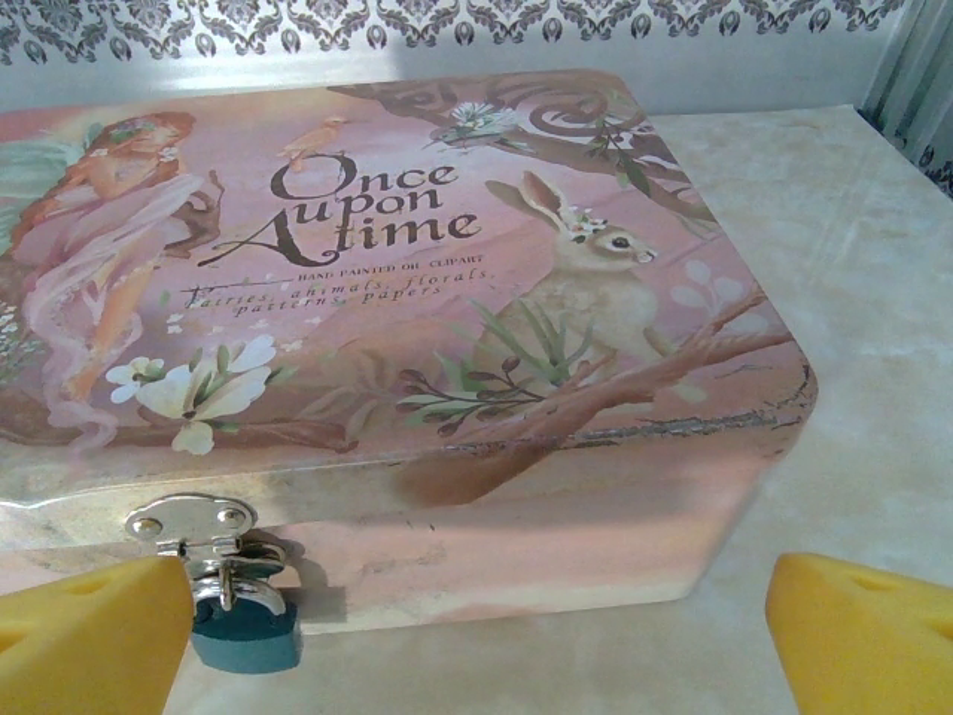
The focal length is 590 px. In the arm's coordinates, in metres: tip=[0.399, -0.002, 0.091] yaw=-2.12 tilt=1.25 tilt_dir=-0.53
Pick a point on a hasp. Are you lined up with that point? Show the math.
Hasp: at (191, 523)
Spot straight below the gripper: (480, 585)
Offset right in the picture ≈ -0.055 m
Offset up in the picture ≈ 0.015 m
Picture right, in the arm's axes = (cos(yaw), sin(yaw)) = (cos(-2.12), sin(-2.12)) = (-0.522, -0.853)
Picture up, in the arm's axes = (-sin(yaw), cos(yaw)) = (0.853, -0.522)
Move = offset right × picture right + offset up × picture up = -0.055 × (-0.522, -0.853) + 0.015 × (0.853, -0.522) = (0.042, 0.039) m
New position = tip + move = (0.399, -0.002) + (0.042, 0.039) = (0.441, 0.037) m
Length of the move = √(0.042² + 0.039²) = 0.057 m
Lined up (within 0.02 m)? 0.057 ≥ 0.02, so no
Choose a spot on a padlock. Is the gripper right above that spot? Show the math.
Padlock: at (246, 629)
Spot straight below the gripper: (480, 585)
Offset right in the picture ≈ -0.056 m
Offset up in the picture ≈ 0.010 m, after correcting for the viewing angle (in raw pixels, the point is below the landing spot)
Picture right, in the arm's axes = (cos(yaw), sin(yaw)) = (cos(-2.12), sin(-2.12)) = (-0.522, -0.853)
Picture up, in the arm's axes = (-sin(yaw), cos(yaw)) = (0.853, -0.522)
Move = offset right × picture right + offset up × picture up = -0.056 × (-0.522, -0.853) + 0.010 × (0.853, -0.522) = (0.038, 0.043) m
New position = tip + move = (0.399, -0.002) + (0.038, 0.043) = (0.437, 0.041) m
Length of the move = √(0.038² + 0.043²) = 0.057 m
Lined up (within 0.02 m)? 0.057 ≥ 0.02, so no
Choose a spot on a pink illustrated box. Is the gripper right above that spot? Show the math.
Pink illustrated box: at (387, 268)
Spot straight below the gripper: (480, 585)
Offset right in the picture ≈ -0.022 m
Offset up in the picture ≈ 0.078 m
Picture right, in the arm's axes = (cos(yaw), sin(yaw)) = (cos(-2.12), sin(-2.12)) = (-0.522, -0.853)
Picture up, in the arm's axes = (-sin(yaw), cos(yaw)) = (0.853, -0.522)
Move = offset right × picture right + offset up × picture up = -0.022 × (-0.522, -0.853) + 0.078 × (0.853, -0.522) = (0.078, -0.022) m
New position = tip + move = (0.399, -0.002) + (0.078, -0.022) = (0.477, -0.024) m
Length of the move = √(0.078² + (-0.022)²) = 0.081 m
Lined up (within 0.02 m)? 0.081 ≥ 0.02, so no
